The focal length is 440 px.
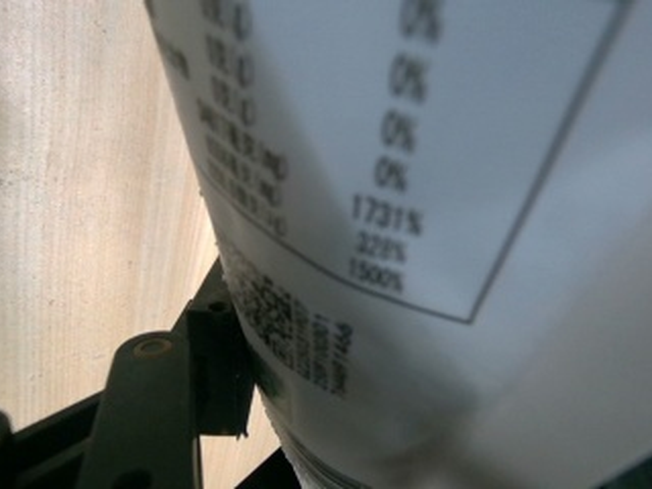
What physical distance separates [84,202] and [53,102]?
0.128 ft

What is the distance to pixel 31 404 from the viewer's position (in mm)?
182

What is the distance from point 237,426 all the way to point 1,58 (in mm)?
130

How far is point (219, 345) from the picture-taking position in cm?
9.0

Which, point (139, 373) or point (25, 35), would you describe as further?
point (25, 35)

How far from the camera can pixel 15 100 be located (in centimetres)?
13.7

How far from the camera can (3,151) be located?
0.458 ft

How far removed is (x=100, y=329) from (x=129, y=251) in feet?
0.12

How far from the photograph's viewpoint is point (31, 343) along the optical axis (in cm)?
17.2

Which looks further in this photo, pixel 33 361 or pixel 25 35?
pixel 33 361

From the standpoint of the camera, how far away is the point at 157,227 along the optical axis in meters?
0.21

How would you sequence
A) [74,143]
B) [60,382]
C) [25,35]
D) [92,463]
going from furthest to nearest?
[60,382] > [74,143] > [25,35] > [92,463]

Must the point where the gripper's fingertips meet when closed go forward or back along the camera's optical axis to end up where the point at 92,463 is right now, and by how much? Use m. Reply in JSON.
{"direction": "back", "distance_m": 0.059}

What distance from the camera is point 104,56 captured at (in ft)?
0.51

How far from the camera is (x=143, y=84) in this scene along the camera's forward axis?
173 millimetres

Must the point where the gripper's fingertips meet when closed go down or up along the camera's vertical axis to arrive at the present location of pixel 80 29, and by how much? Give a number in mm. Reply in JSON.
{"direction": "up", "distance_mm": 81}

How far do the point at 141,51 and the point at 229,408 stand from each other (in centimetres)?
14.3

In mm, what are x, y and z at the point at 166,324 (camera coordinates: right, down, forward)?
(-86, 43, 235)

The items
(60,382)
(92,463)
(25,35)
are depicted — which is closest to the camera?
(92,463)

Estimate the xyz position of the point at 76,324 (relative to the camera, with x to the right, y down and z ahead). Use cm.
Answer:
(-10.8, 3.5, 18.7)

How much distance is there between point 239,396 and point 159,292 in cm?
14.8

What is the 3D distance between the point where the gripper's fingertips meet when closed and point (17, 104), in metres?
0.12

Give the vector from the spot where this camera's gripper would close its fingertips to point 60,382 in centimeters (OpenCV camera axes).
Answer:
(-12.3, 5.2, 7.8)

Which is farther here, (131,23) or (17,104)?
(131,23)

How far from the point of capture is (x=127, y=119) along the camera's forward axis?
173mm

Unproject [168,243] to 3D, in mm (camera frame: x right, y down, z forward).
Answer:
(-77, 0, 215)
